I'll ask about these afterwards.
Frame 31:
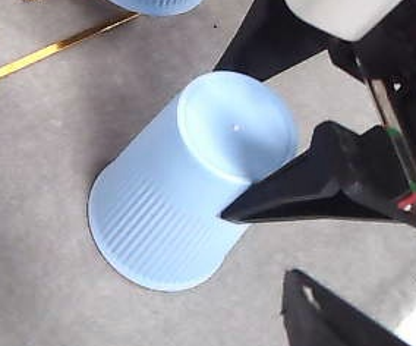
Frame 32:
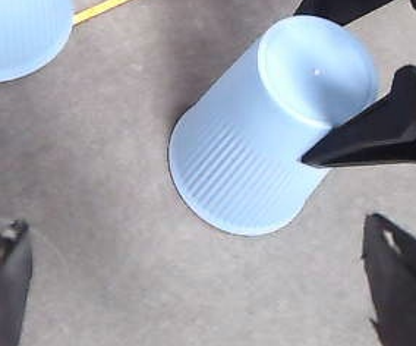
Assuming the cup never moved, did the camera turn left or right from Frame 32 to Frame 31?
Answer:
right
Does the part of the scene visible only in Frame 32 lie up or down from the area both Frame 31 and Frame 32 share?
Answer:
down
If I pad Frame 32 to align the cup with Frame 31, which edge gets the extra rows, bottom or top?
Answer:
top
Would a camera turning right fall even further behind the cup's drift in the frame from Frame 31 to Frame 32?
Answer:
no
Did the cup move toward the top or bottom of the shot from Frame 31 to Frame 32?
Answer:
top
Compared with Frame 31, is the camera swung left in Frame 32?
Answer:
yes
